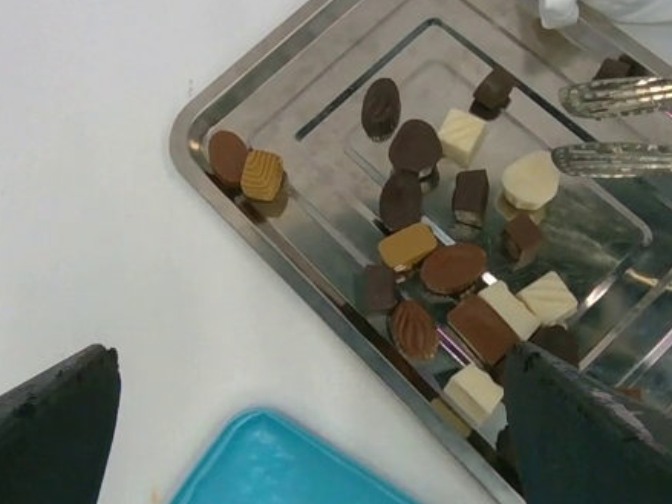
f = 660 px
<question>Depth to point (487, 290), please. (Unit: inches)</question>
<answer>14.3in</answer>
<question>Estimate depth: point (118, 85). (Unit: inches)</question>
<answer>17.8in</answer>
<question>What's the depth to point (299, 78), in inches?</question>
<answer>17.3in</answer>
<question>Say the depth of point (606, 296). (Unit: inches)</question>
<answer>14.8in</answer>
<question>If you stretched a string from point (118, 85) straight to point (631, 394), how long would it be, in inches?</question>
<answer>14.7in</answer>
